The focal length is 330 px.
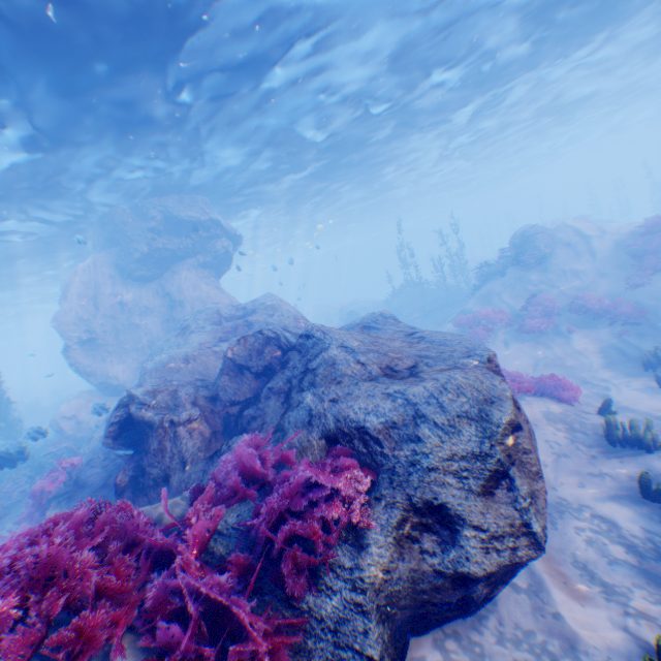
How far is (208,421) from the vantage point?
707 cm

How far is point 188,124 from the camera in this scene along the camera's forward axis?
13.5 metres

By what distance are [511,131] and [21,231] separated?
118 ft

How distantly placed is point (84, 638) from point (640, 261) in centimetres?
2029

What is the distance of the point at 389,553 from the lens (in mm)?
3311

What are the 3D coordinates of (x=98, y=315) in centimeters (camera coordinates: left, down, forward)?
(1302, -84, 1856)

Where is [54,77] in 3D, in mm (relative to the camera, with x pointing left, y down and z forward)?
(7922, -7241, 9477)

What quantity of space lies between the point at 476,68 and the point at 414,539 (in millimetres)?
20474

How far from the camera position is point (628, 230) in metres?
16.0

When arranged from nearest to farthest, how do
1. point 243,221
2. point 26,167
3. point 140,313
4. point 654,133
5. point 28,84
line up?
point 28,84 < point 26,167 < point 140,313 < point 243,221 < point 654,133

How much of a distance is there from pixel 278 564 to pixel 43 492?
31.0ft

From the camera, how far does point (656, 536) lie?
4914 mm

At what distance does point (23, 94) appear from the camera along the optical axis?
971 centimetres

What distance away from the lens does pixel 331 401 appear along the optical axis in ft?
16.5

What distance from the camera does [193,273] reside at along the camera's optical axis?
2005 centimetres

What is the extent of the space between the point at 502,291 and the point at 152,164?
63.0 feet

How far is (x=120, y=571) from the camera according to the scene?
2775 mm

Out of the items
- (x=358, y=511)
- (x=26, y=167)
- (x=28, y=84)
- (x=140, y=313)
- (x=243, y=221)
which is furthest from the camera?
(x=243, y=221)

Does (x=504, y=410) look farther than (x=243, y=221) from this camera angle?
No

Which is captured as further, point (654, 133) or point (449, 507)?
point (654, 133)

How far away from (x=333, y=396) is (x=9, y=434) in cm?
1926

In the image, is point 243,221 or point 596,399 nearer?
point 596,399

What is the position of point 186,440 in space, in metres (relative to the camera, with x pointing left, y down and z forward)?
(2.65, 2.02, 6.07)
